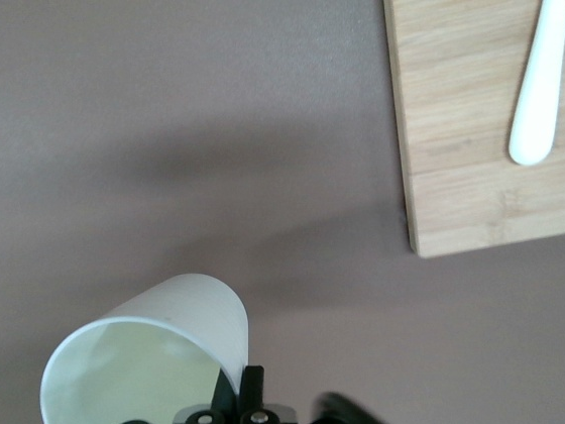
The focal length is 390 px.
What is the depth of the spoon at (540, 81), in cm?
20.5
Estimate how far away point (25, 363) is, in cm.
30.1
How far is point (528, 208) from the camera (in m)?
0.23
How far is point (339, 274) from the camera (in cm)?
26.8
